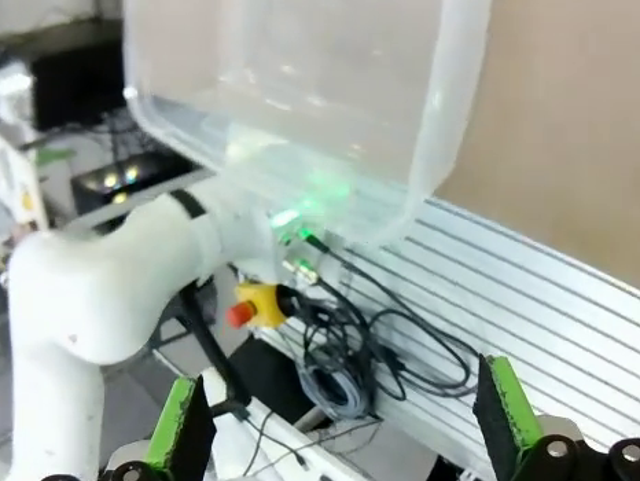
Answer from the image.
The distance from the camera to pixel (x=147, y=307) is 19.9in.
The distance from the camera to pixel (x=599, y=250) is 12.7in.
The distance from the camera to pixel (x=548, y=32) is 11.4in.
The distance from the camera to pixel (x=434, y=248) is 23.6in.
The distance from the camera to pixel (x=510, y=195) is 14.1in.
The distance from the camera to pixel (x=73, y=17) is 84.0in.
